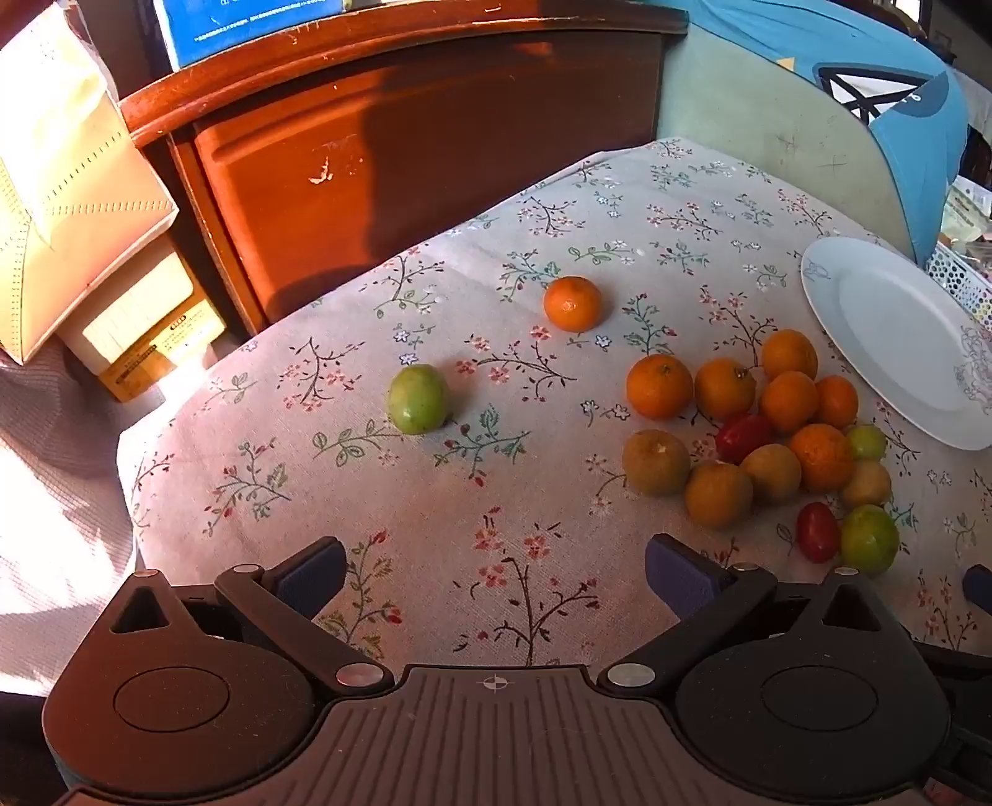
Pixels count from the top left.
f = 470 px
How much distance lies between the floral cloth seen at [494, 535] and the green fruit seen at [418, 398], point to point (millimeters)? A rough figure will do.
Answer:
66
Set the gripper width for the green fruit seen at [418, 398]: how wide is it (millimeters)? A rough figure will do.
Answer:
27
